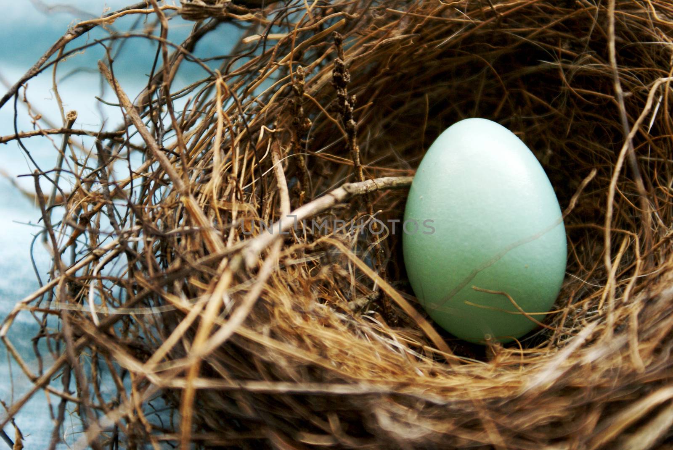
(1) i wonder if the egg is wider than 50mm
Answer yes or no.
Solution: no
